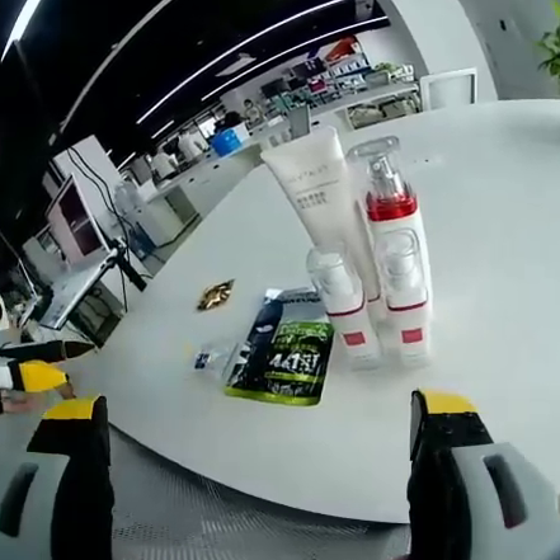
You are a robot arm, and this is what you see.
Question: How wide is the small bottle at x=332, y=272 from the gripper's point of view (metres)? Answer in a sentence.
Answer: A grasp on the small bottle at x=332, y=272 requires a jaw opening of about 0.028 m.

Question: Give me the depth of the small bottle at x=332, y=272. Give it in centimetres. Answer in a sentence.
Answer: From the lens, the small bottle at x=332, y=272 is about 16.0 cm away.

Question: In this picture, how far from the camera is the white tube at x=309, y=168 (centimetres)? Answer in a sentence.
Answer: In camera coordinates, the white tube at x=309, y=168 has a depth of 17.8 cm.

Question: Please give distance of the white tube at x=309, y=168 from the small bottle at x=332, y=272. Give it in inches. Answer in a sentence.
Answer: The 3D distance between the white tube at x=309, y=168 and the small bottle at x=332, y=272 comes to 3.1 in.

